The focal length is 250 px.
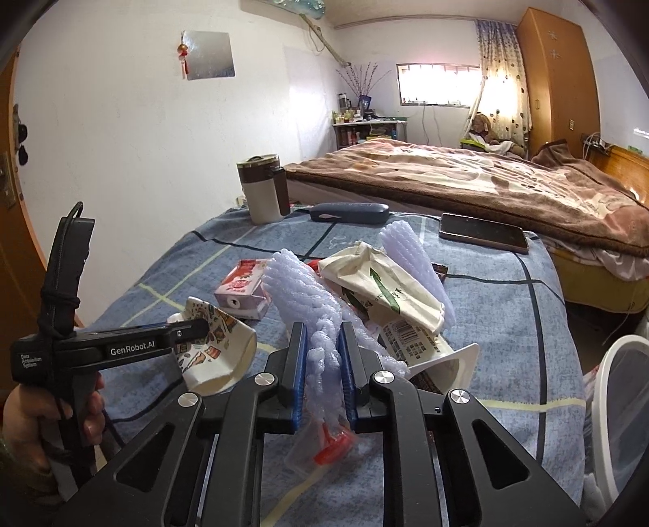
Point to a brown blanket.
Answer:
(466, 178)

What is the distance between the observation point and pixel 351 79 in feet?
7.387

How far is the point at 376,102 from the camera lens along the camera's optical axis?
2326mm

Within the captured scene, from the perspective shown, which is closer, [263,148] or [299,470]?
[299,470]

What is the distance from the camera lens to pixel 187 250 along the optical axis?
16.54 inches

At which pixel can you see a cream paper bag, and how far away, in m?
[385, 283], 0.162 m

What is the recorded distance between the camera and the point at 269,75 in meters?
1.469

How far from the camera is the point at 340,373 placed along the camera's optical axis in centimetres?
10.1

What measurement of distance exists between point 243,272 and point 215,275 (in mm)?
87

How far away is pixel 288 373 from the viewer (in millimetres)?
82

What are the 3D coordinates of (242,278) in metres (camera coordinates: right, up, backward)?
(-0.086, -0.010, -0.277)

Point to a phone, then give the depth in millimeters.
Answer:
(482, 232), 336 millimeters

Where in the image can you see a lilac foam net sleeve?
(308,300)

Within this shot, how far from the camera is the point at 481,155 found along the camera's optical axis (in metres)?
1.363

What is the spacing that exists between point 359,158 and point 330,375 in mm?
1248

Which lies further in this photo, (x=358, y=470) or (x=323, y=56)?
(x=323, y=56)

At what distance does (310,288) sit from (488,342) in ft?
0.570

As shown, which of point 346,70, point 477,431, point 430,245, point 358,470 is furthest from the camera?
point 346,70

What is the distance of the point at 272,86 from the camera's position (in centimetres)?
153.5

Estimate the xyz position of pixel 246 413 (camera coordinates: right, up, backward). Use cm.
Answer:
(-2.1, -4.2, -6.2)

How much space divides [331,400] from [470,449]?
70 millimetres
